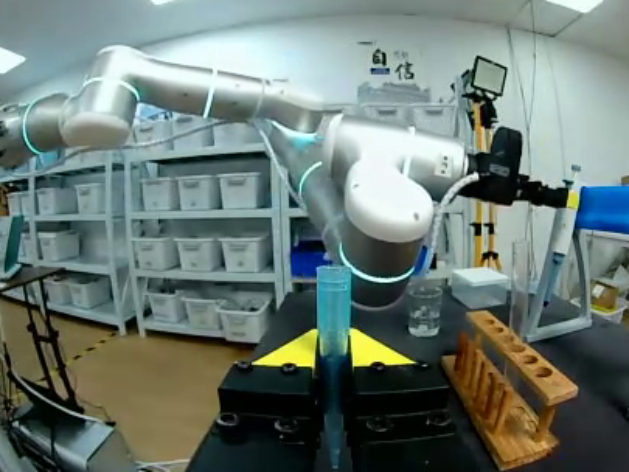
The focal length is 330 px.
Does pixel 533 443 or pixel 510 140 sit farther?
pixel 510 140

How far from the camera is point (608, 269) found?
7.361 feet

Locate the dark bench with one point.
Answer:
[608,471]

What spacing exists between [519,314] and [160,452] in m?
1.450

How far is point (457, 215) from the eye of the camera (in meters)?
2.356

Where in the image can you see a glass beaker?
[424,308]

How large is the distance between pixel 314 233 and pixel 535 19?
2817mm

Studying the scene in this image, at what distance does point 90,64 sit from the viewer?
2.636 meters

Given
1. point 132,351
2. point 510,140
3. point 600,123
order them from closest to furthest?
point 510,140, point 132,351, point 600,123

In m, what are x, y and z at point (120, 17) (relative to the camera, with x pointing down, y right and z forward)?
(-1.846, -1.751, 2.012)

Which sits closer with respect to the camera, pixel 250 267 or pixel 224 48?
pixel 250 267

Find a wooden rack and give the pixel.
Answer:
(514, 395)

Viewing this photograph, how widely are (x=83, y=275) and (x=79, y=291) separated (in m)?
0.321

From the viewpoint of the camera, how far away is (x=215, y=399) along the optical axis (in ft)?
5.006

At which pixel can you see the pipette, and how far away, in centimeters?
[559, 239], 40.1 centimeters

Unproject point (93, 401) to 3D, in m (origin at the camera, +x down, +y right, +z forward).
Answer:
(0.921, -1.214, 1.320)

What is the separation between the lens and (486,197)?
407 mm

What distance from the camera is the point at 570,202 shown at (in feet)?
1.225

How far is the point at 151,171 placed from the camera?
99.88 inches

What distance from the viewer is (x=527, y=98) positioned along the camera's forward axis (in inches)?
88.80

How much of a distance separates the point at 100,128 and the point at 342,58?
240.3 centimetres
